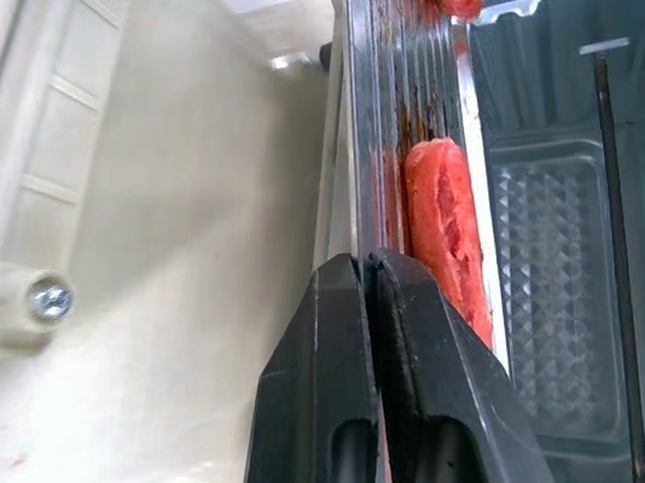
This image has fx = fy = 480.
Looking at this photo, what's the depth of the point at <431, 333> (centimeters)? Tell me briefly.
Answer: Looks like 6.6 cm.
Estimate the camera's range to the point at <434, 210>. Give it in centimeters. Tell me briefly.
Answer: Around 11.8 cm.
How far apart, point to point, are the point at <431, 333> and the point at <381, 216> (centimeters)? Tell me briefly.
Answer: Best guess: 4.8 cm.
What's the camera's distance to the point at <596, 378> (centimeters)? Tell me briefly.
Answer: 30.4 cm.
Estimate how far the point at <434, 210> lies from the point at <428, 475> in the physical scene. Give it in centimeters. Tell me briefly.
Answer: Around 7.1 cm, point to point.
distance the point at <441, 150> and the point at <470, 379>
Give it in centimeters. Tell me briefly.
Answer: Looks like 7.9 cm.
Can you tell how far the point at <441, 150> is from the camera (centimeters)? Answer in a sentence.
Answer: The camera is 12.6 cm from the point at <441, 150>.
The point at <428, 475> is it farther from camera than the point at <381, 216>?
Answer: nope
